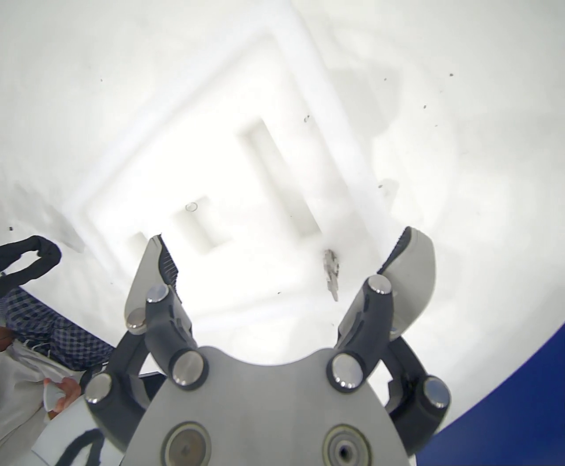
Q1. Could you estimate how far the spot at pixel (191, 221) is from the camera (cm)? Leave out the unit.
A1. 23.2

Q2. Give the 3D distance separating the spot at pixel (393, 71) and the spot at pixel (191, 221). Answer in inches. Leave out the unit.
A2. 8.6

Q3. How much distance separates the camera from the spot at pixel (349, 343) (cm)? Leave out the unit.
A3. 6.8

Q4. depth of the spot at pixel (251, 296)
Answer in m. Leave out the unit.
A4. 0.252

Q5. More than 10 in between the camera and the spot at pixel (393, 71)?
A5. No.

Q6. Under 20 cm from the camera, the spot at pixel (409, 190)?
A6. Yes.

